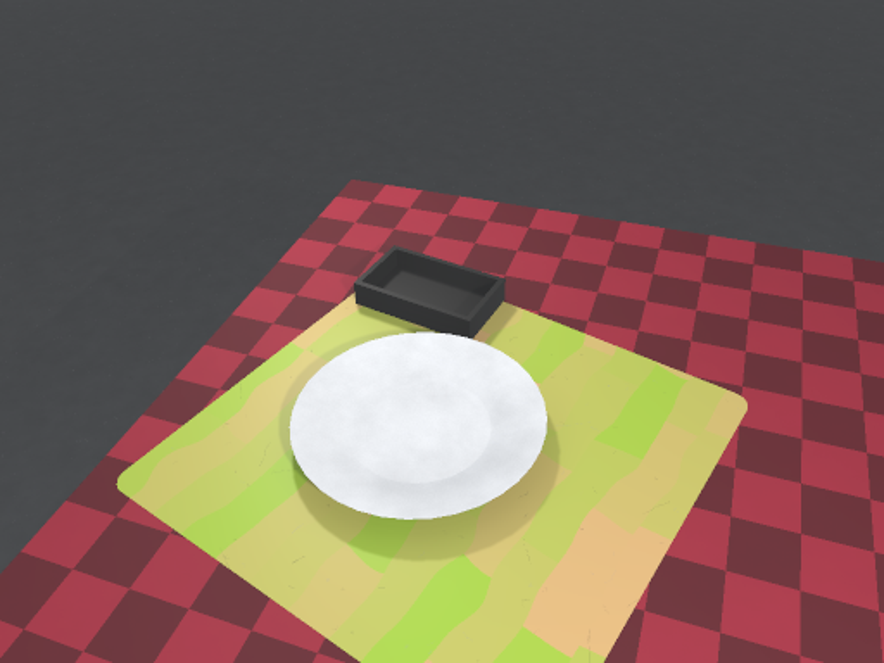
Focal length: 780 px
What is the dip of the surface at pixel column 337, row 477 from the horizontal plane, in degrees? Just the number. 18
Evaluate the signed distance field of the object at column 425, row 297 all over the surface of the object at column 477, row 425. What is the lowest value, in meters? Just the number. 0.014
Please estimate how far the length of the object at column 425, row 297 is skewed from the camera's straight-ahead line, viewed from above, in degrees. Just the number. 59
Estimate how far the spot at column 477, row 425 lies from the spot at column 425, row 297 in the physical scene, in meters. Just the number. 0.170
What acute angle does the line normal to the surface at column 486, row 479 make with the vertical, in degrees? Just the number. 18
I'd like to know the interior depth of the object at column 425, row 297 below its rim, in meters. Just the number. 0.019
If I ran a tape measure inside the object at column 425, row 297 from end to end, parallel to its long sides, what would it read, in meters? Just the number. 0.112
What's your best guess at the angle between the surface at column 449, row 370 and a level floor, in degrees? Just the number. 21
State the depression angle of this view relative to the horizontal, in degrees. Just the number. 40
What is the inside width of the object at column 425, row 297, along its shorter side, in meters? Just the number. 0.061
